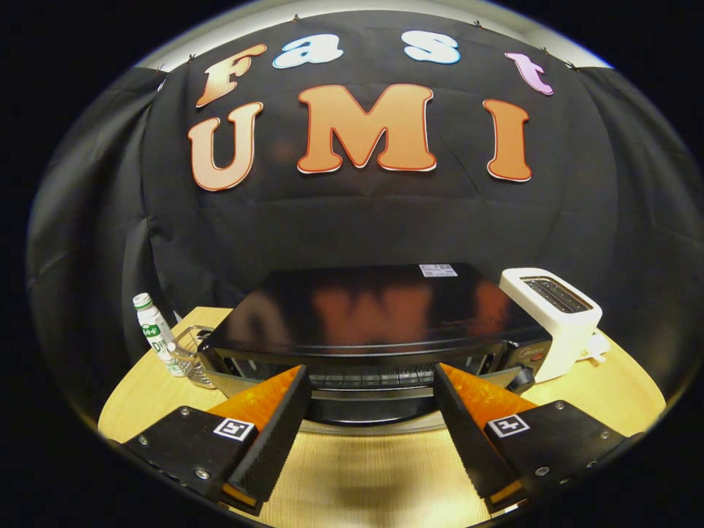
distance camera the point at x=451, y=402
In mm, please.
Answer: 96
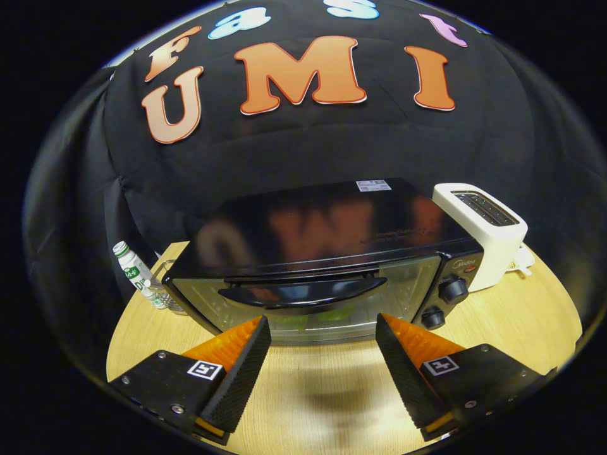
distance camera the point at x=425, y=166
In mm, please.
Answer: 537
